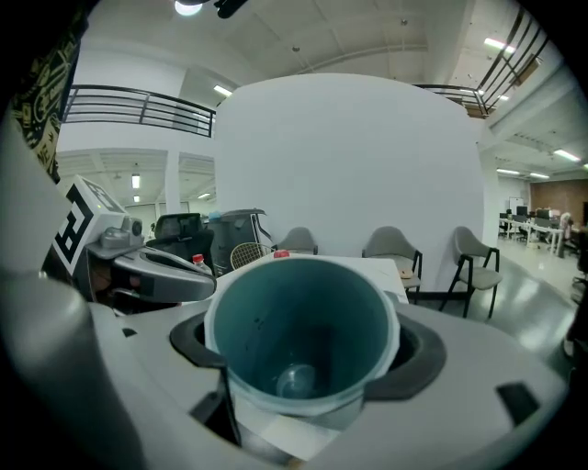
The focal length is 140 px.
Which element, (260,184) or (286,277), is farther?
(260,184)

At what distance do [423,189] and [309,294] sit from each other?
1534 millimetres

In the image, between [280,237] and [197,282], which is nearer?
[197,282]

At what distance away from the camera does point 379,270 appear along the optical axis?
1.653ft

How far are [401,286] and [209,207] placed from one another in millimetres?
7824

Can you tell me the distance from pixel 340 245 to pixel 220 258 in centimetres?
130.6

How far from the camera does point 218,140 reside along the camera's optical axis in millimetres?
2425

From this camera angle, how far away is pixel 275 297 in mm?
87

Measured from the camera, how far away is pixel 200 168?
3.077 meters

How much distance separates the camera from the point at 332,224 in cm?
150.6

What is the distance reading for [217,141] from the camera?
243.7 centimetres

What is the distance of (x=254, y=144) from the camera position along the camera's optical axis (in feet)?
6.268

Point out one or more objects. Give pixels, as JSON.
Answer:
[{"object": "cup", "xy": [300, 336]}]

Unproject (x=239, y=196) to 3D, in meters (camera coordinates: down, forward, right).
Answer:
(-0.560, 2.225, -0.976)

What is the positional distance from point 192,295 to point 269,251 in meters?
1.579

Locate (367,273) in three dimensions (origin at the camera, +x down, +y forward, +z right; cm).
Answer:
(17.0, 49.7, 27.4)

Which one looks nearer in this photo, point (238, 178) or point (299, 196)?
point (299, 196)

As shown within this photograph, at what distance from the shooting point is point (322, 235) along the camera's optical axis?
5.189ft
